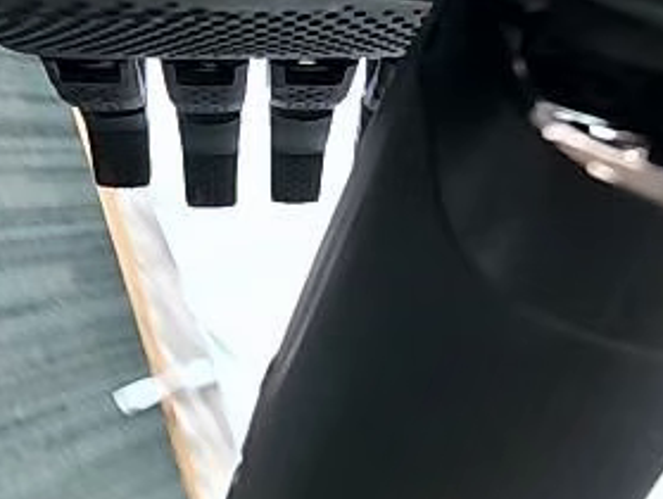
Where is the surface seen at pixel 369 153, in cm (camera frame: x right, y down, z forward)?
(0.3, -0.8, 6.2)

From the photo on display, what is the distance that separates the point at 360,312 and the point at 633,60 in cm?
2.9

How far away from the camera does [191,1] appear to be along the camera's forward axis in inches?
2.62

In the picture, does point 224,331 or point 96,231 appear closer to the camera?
point 224,331

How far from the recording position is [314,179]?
179 millimetres

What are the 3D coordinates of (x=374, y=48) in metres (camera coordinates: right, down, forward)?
(0.006, -0.026, 0.094)

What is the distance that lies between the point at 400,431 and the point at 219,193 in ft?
0.462

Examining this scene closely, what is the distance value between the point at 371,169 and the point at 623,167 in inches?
0.75

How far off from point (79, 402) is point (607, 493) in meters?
0.762

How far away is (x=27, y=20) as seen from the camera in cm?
7.3

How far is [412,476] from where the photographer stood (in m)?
0.064

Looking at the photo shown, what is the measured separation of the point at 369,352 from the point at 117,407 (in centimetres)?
78.7

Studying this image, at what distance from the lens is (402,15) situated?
7.8cm

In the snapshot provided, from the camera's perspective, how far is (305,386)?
0.218 feet

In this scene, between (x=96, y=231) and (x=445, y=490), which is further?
(x=96, y=231)

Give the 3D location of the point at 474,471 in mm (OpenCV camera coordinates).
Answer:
(12, 18, 64)

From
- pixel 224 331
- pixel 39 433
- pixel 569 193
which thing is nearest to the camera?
pixel 569 193

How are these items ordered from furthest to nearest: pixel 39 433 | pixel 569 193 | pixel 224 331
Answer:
pixel 39 433 → pixel 224 331 → pixel 569 193

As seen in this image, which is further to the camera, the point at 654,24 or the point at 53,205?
the point at 53,205

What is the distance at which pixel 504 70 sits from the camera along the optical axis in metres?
0.056

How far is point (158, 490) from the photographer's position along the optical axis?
80.7 cm

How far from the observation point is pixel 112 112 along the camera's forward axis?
0.499 feet
